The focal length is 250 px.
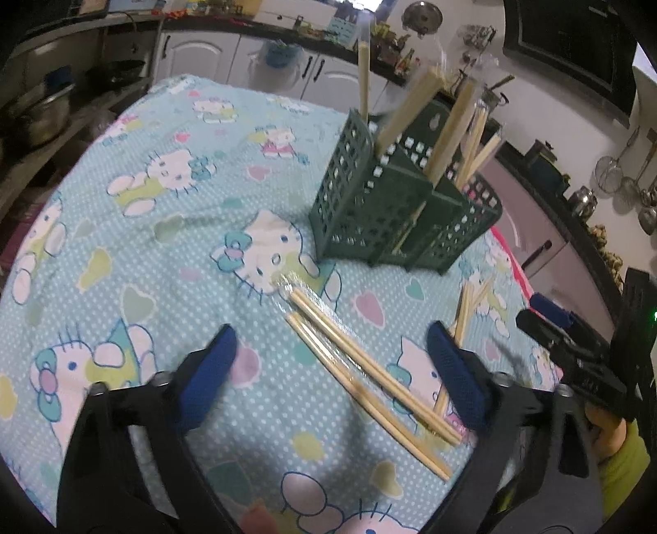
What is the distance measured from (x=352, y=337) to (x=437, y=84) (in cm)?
18.2

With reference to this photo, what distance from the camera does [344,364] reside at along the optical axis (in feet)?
0.57

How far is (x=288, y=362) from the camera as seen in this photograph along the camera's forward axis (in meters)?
0.16

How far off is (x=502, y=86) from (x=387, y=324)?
1.66 m

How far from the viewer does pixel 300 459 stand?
11.9 centimetres

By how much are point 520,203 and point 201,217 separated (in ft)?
2.37

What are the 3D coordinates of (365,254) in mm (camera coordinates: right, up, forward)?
(36, 7, 246)

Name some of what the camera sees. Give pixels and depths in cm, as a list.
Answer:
- dark green slotted utensil holder (405, 203): 19.9 cm
- table (123, 255): 15.3 cm

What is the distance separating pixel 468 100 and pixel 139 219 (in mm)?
284

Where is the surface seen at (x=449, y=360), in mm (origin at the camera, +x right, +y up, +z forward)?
(50, -41, 90)

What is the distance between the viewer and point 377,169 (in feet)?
0.56

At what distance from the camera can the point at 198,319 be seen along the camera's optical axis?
15.3 centimetres

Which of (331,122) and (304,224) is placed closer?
(304,224)

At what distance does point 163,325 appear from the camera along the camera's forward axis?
0.14 metres

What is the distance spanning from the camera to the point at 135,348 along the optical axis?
12.0cm

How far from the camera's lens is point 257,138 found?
1.107ft

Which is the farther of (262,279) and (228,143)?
(228,143)

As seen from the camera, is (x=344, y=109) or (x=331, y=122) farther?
(x=344, y=109)
